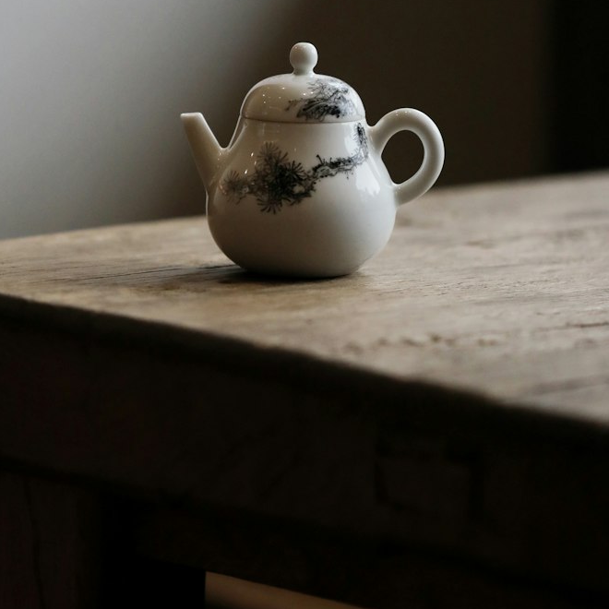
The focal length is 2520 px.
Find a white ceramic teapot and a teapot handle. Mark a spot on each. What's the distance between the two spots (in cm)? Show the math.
White ceramic teapot: at (305, 174), depth ≈ 112.6 cm
Teapot handle: at (426, 141), depth ≈ 118.6 cm
Offset across the image ≈ 6.2 cm
Depth offset = 118.6 - 112.6 = 6.0 cm
Distance = sqrt(offset across the image^2 + depth offset^2) = sqrt(6.2^2 + 6.0^2) = 8.6 cm
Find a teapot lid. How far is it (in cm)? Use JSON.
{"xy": [302, 94], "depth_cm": 114.3}
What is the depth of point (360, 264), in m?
1.153
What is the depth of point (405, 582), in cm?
100.7
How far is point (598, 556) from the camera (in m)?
0.905
